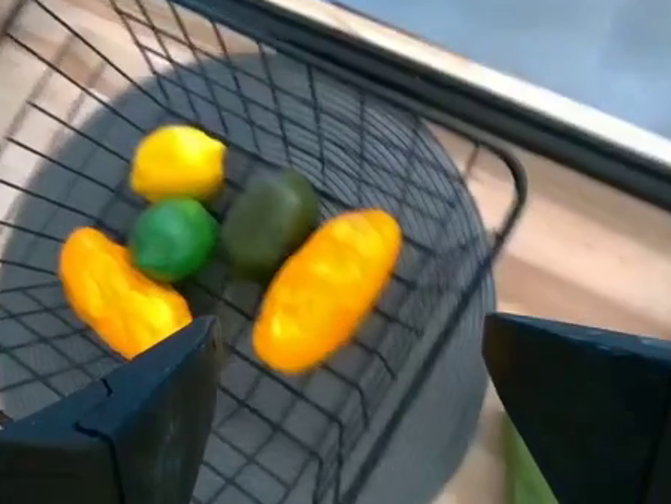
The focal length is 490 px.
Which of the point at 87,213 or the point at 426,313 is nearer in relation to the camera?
the point at 426,313

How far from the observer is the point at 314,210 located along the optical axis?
309mm

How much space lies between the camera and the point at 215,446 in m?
0.327

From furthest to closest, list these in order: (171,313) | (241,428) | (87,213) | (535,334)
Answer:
(87,213) > (241,428) > (171,313) > (535,334)

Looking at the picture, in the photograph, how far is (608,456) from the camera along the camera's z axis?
0.236ft

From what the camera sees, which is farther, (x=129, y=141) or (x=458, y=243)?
(x=129, y=141)

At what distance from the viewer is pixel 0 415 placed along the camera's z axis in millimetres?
218

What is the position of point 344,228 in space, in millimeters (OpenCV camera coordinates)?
(5, -14, 285)

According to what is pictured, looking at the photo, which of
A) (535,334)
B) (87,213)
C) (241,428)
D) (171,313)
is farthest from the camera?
(87,213)

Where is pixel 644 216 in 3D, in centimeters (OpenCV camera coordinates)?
(19.5, -2.3, 31.5)

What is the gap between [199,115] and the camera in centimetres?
36.8

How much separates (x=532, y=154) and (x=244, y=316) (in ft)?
0.737

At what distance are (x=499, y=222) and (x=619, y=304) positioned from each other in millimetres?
87

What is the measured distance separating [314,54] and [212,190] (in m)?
0.129

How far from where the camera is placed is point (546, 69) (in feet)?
1.097

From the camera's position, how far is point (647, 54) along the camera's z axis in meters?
0.327

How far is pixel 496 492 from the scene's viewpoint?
30.2 cm

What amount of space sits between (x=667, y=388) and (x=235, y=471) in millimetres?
309

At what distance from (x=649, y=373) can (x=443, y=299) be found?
25.8cm

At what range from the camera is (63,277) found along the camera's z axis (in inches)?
12.37

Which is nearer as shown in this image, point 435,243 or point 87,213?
point 435,243

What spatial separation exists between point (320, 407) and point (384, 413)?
0.138 ft

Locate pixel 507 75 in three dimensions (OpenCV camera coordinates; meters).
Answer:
(0.117, -0.120, 0.336)
